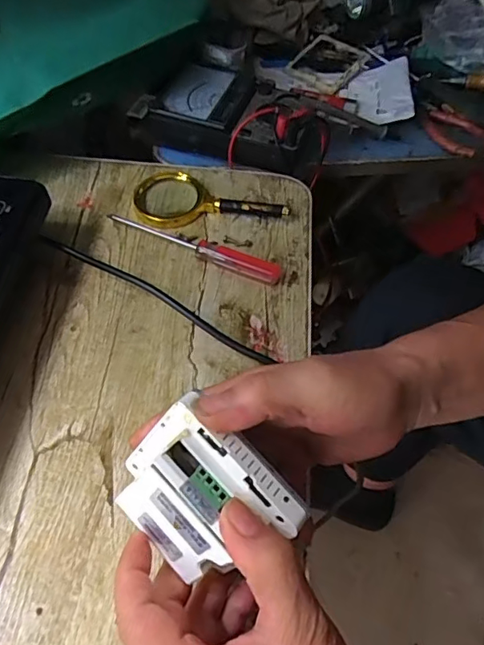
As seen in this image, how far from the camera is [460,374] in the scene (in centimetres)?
30.2

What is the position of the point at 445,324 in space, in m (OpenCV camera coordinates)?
(0.123, 0.001, 0.312)

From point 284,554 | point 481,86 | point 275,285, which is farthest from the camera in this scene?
point 481,86

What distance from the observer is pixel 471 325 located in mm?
312

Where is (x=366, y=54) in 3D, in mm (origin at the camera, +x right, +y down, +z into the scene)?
(162, -348, 657)

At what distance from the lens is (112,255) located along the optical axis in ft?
1.52

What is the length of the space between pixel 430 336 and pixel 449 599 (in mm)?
634

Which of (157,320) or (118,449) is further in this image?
(157,320)

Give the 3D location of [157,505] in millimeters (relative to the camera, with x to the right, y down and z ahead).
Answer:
(-43, 92, 257)

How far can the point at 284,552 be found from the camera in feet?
0.75

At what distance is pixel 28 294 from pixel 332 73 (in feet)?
1.59

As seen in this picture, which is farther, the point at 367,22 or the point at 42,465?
the point at 367,22

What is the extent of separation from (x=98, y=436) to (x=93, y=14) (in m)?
0.46

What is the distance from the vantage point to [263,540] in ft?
0.76

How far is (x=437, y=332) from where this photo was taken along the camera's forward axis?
0.31 meters

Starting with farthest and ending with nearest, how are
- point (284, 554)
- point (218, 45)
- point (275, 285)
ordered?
point (218, 45) → point (275, 285) → point (284, 554)

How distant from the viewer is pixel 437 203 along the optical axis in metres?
0.97

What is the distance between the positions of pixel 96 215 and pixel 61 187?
58 millimetres

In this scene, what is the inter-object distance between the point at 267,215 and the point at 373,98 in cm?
25.0

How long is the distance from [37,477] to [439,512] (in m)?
0.67

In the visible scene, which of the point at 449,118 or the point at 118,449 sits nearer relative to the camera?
the point at 118,449

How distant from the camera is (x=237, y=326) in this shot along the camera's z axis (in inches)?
16.68

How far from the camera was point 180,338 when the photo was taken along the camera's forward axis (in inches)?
16.37
